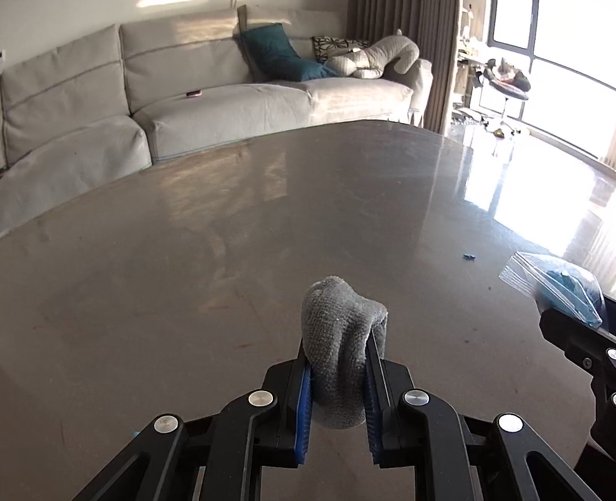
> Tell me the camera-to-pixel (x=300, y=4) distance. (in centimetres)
176.5 cm.
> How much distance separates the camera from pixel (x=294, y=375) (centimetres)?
8.8 cm.
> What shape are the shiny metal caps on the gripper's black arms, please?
Round
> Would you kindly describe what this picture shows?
A black gripper holds a grey cloth over a large glossy surface, with a light grey sofa with cushions and a bright window in the background and a clear plastic bag at the right.
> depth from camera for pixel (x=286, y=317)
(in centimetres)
23.4 cm.
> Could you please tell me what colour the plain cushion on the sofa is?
Dark teal
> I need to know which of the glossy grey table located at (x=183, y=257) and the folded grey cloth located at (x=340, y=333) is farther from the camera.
The glossy grey table.
